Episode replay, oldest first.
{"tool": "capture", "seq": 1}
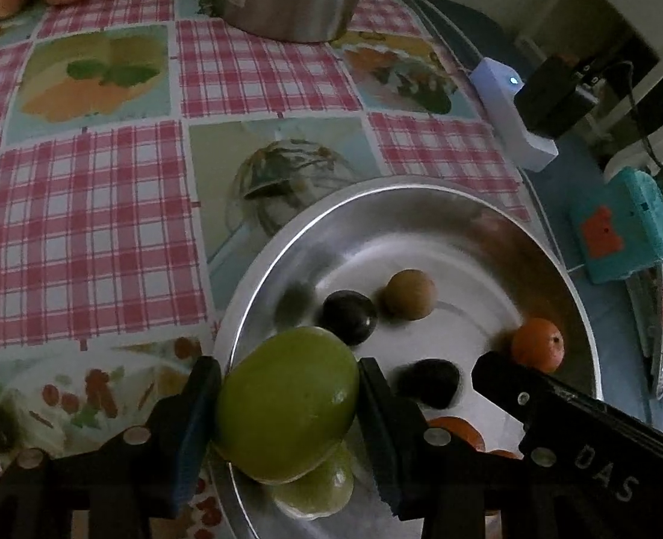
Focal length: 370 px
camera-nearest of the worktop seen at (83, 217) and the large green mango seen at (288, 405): the large green mango
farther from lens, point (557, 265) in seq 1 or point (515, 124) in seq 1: point (515, 124) in seq 1
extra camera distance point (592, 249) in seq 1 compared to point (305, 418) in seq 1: 17.6 cm
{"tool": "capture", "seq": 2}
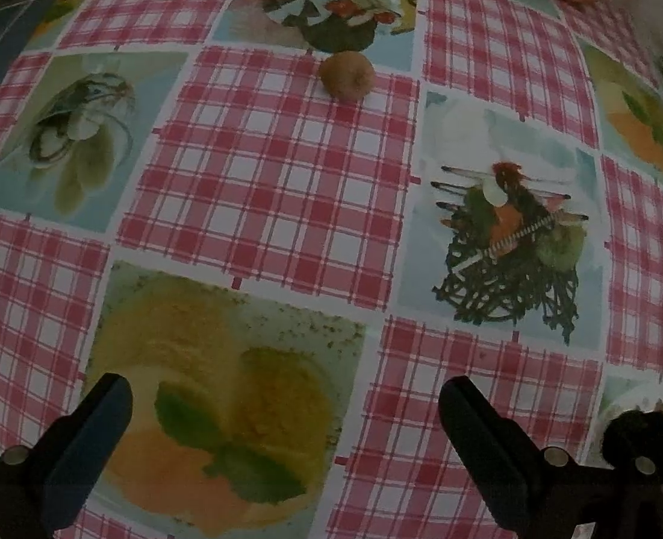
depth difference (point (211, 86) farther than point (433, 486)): 3.6 cm
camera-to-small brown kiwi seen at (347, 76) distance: 15.4 cm
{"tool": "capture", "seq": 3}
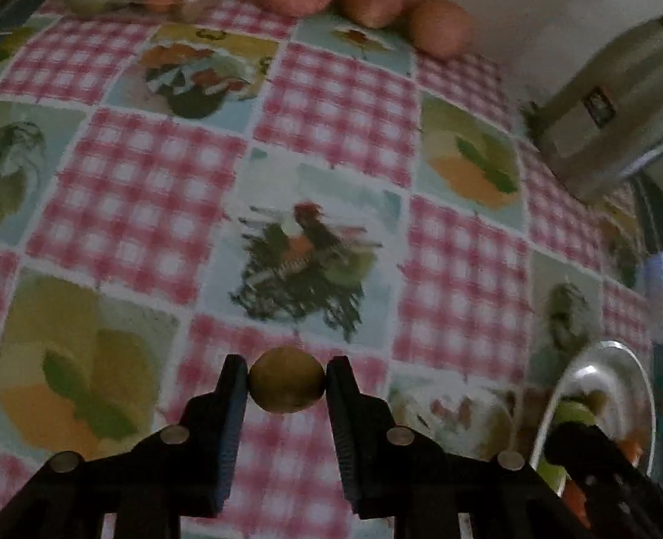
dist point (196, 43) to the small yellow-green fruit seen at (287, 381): 29.2 cm
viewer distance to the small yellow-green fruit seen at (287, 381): 10.9 cm
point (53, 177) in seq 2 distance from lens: 15.1 cm
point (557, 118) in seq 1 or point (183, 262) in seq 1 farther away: point (557, 118) in seq 1
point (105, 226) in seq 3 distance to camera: 19.9 cm
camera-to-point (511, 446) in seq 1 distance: 18.9 cm
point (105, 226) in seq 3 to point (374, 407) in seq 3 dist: 19.8 cm
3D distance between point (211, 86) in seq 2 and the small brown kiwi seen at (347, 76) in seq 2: 7.2 cm
